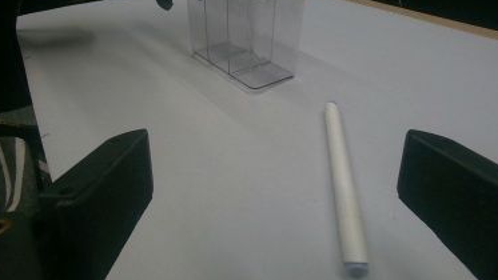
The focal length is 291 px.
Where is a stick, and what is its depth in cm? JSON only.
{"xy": [345, 189], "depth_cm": 17.3}
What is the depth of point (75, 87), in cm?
30.3
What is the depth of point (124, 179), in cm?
7.5
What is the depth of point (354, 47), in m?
0.368
